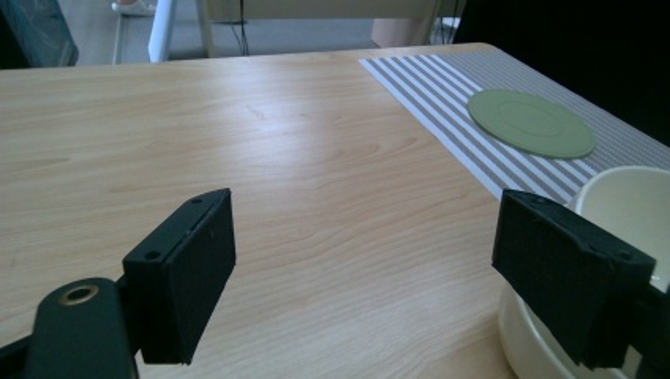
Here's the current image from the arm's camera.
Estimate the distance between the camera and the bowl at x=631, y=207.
19.2 centimetres.

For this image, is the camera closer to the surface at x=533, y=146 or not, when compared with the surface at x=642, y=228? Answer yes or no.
No.

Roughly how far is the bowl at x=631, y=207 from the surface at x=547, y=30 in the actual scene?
132.1 centimetres.

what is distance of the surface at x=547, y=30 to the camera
121.9 centimetres.

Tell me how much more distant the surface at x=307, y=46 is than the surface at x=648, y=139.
178.2 centimetres.

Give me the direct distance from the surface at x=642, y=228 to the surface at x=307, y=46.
228.2 centimetres.

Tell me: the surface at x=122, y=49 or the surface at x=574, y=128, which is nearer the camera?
The surface at x=574, y=128.

